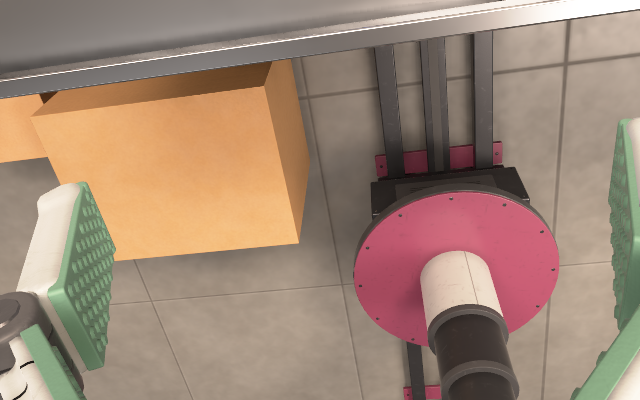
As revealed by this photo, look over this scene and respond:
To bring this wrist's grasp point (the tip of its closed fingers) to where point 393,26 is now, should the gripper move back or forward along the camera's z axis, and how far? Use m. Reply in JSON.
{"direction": "forward", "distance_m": 0.230}

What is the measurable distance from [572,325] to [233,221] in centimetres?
116.0

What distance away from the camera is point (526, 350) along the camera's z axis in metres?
1.826

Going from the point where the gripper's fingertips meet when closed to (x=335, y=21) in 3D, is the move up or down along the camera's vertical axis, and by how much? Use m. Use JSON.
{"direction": "up", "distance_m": 0.123}

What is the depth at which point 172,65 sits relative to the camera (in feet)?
1.350

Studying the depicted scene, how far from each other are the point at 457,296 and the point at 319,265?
0.575 meters

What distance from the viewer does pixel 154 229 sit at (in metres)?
1.201

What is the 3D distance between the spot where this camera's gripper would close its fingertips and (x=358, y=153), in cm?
132.7

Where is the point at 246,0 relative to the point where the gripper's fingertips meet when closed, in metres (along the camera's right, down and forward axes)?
(-0.058, -0.136, 0.244)

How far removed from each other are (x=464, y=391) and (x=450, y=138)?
2.133 feet

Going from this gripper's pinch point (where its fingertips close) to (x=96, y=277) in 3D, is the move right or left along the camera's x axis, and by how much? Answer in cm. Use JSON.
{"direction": "left", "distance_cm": 6.3}

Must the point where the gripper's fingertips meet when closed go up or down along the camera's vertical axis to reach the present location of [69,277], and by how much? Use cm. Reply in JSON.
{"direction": "down", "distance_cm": 2.0}

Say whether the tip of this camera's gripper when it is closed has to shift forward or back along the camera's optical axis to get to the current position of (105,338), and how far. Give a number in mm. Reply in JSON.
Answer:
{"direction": "back", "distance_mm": 22}

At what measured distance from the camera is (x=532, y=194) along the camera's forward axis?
1.516m

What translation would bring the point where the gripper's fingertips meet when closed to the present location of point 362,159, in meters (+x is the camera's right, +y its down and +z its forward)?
(0.103, -0.101, 1.328)

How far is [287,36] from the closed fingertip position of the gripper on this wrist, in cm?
26.8

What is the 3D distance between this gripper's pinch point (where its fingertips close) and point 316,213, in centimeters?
142.7

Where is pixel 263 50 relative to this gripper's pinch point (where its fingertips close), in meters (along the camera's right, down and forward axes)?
(-0.046, -0.101, 0.244)

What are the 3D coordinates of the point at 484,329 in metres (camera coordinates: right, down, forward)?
(0.318, 0.251, 1.117)

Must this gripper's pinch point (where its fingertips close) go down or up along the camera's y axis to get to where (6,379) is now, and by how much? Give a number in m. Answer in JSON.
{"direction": "down", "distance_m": 0.037}
